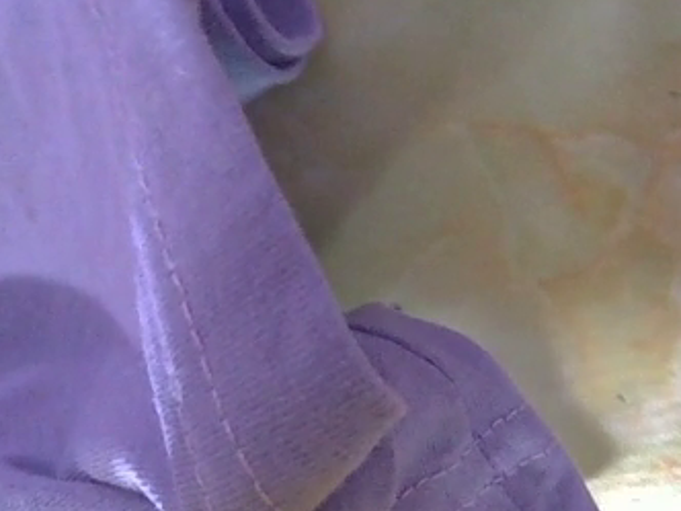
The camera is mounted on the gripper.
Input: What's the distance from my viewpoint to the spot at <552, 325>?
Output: 116 millimetres.
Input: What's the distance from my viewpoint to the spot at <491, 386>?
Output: 107 millimetres.
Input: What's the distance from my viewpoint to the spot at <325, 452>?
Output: 85 millimetres.
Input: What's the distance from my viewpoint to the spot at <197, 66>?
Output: 99 millimetres.
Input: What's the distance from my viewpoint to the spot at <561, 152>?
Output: 109 millimetres.
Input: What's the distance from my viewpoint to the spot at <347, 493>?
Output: 88 millimetres.
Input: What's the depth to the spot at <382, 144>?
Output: 117 millimetres.
